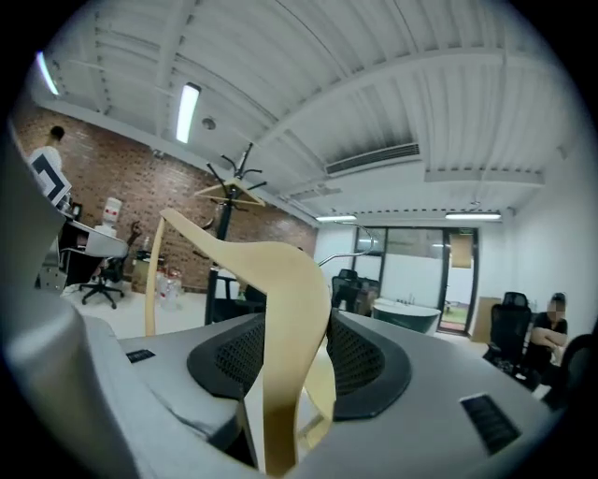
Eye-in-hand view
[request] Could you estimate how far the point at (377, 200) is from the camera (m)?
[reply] I'd estimate 4.427 m.
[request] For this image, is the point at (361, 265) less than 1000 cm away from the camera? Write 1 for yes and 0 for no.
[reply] 1
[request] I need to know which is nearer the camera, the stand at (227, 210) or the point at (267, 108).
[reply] Closer: the stand at (227, 210)
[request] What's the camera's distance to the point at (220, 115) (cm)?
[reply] Approximately 221.3 cm.
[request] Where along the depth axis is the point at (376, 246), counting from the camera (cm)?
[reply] 562.3 cm, roughly.
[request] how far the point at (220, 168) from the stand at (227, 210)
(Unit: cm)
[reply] Around 397.0 cm, point to point.
